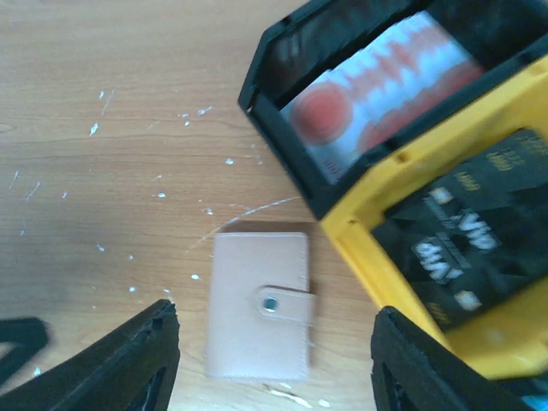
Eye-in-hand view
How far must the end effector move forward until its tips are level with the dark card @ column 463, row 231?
The forward offset of the dark card @ column 463, row 231 from the gripper's fingertips along the tool axis is 0.129m.
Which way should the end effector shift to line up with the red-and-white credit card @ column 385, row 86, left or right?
To reach the red-and-white credit card @ column 385, row 86, the hand has to go right.
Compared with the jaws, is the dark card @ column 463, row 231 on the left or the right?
The dark card @ column 463, row 231 lies to the gripper's right.
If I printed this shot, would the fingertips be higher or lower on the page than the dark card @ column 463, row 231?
The fingertips are lower in the shot.
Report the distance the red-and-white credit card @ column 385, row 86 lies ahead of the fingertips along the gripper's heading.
Projected onto the approach axis, the distance from the fingertips to the red-and-white credit card @ column 385, row 86 comes to 0.208m.
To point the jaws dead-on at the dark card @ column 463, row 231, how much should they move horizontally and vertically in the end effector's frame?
The in-plane displacement from the gripper axis to the dark card @ column 463, row 231 amounts to 0.129m to the right and 0.052m down.
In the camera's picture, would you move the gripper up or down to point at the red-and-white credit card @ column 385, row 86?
In this camera frame, the fingers aim at the red-and-white credit card @ column 385, row 86 once they move up.
